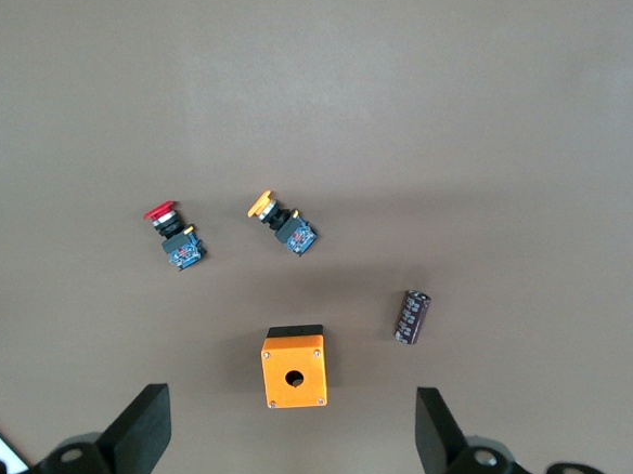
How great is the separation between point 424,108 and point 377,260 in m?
0.185

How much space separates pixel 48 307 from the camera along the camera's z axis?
1.785 feet

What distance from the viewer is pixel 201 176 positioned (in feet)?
1.634

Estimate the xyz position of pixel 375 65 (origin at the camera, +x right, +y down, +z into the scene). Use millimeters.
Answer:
(65, -189, 462)

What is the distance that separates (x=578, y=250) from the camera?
505mm

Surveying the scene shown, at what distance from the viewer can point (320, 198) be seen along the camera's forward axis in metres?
0.500

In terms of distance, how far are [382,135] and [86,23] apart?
0.346 metres

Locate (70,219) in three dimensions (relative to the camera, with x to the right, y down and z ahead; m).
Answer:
(-0.300, -0.022, 0.515)

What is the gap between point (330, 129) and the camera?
0.480 meters

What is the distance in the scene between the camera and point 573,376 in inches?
21.46

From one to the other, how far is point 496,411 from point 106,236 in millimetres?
561

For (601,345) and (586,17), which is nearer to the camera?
(586,17)

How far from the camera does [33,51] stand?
1.543 ft

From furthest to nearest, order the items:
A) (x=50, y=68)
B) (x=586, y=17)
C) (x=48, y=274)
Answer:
(x=48, y=274) > (x=50, y=68) > (x=586, y=17)

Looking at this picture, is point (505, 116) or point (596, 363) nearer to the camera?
point (505, 116)

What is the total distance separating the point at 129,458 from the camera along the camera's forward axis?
0.119 meters

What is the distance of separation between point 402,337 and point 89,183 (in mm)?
422

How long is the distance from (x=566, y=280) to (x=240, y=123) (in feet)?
1.447

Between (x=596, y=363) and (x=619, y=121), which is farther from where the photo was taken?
(x=596, y=363)

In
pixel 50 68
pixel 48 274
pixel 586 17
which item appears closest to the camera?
pixel 586 17

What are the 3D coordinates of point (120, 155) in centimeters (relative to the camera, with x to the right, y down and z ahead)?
(-22.9, -9.6, 49.5)

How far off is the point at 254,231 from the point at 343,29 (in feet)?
0.812

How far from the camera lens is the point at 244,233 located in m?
0.513
